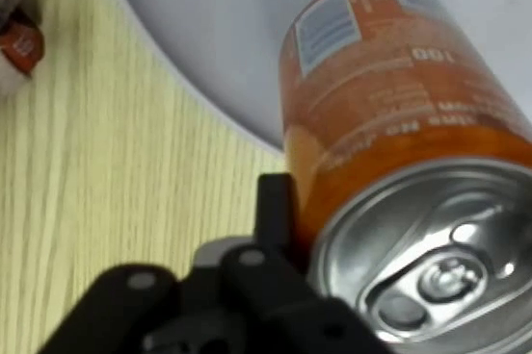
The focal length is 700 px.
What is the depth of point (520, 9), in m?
0.238
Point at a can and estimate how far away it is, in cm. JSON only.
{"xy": [442, 233], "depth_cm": 13.6}
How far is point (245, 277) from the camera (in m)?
0.115
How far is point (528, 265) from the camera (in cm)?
13.8
